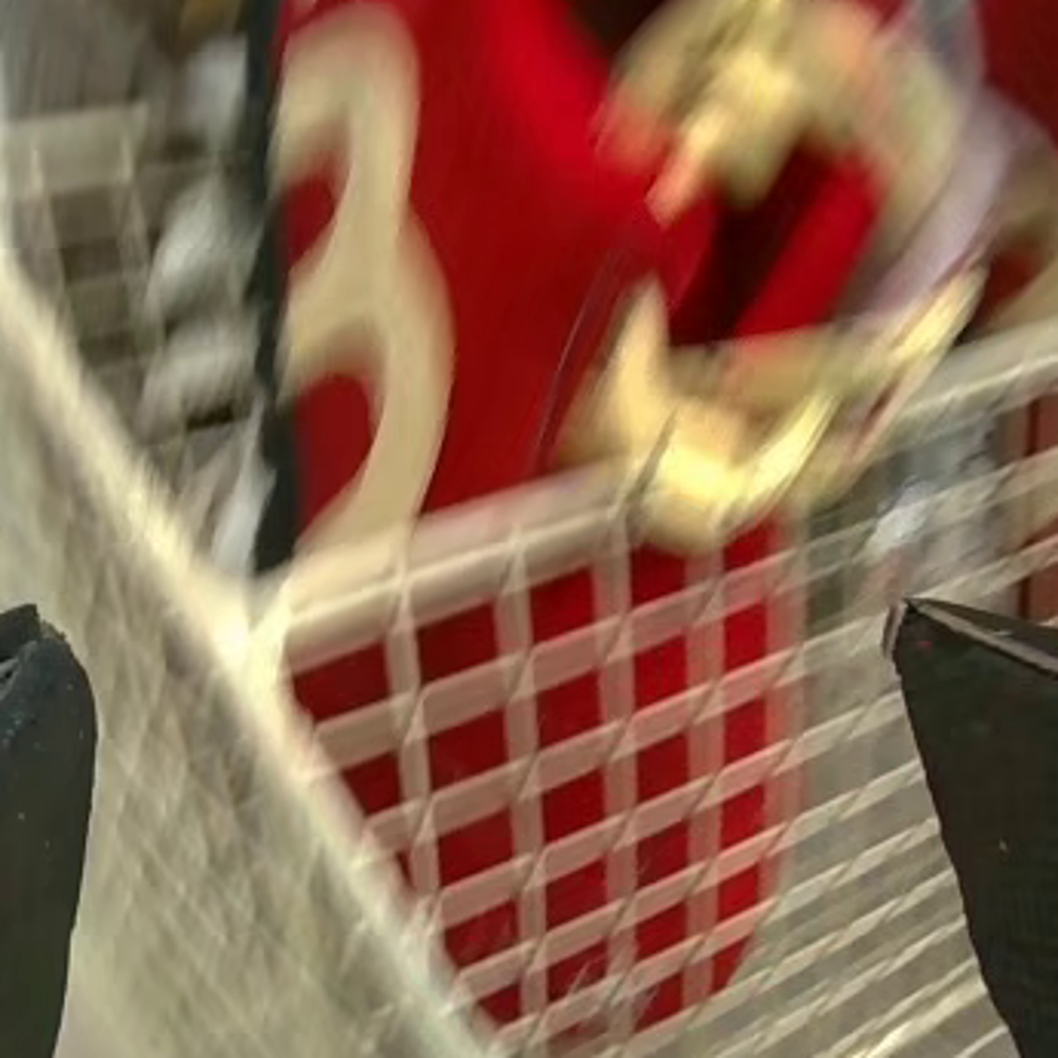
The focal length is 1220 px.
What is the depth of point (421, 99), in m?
0.112
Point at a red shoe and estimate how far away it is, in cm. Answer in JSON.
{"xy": [516, 216], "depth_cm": 10.7}
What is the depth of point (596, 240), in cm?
10.5
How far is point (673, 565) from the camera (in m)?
0.127
